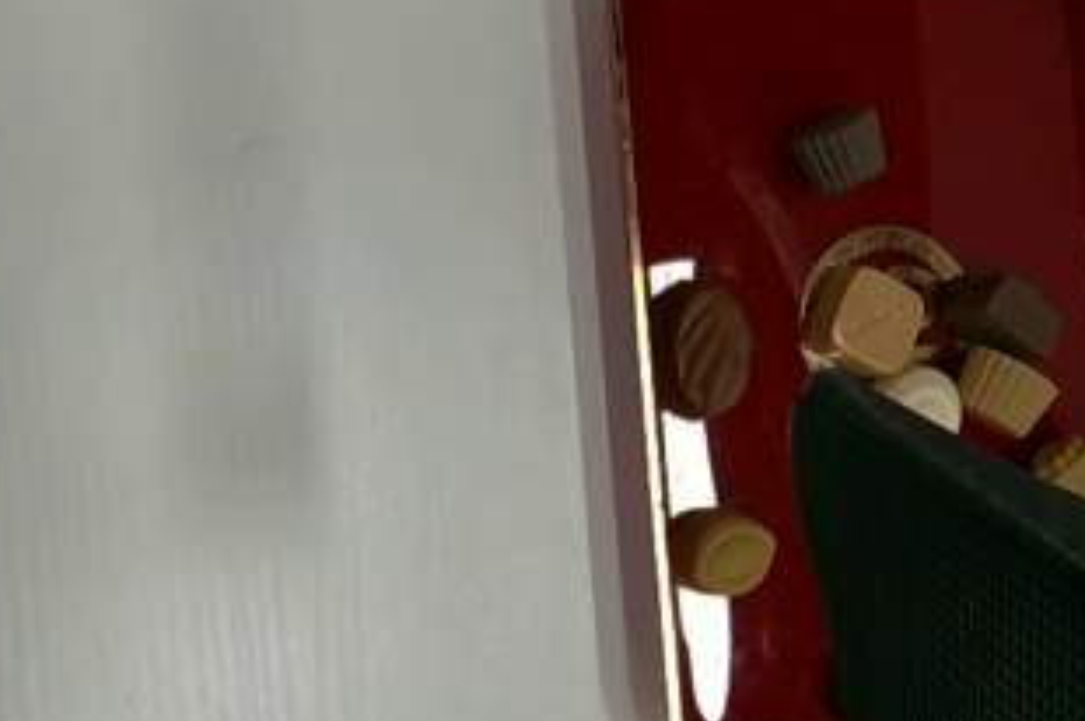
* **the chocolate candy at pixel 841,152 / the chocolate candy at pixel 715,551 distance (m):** 0.109
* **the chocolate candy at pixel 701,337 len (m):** 0.034
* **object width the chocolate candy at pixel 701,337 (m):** 0.024
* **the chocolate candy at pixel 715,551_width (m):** 0.025
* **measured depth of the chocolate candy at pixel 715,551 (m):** 0.344
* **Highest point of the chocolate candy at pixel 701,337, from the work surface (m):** 0.016
